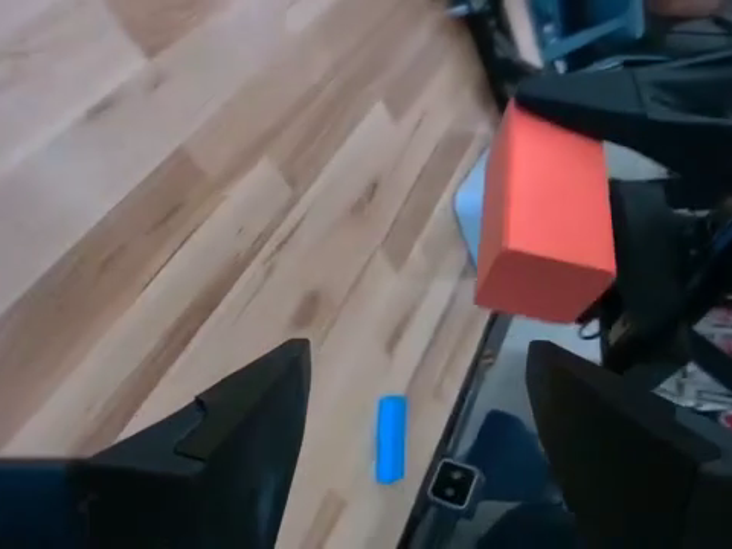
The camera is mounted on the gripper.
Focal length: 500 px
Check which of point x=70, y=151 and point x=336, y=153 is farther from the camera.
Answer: point x=336, y=153
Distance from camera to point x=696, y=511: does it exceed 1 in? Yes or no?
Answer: yes
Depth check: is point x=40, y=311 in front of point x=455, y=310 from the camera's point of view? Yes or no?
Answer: yes
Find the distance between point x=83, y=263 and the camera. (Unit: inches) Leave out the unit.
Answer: 10.5
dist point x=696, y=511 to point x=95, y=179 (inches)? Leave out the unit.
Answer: 11.6
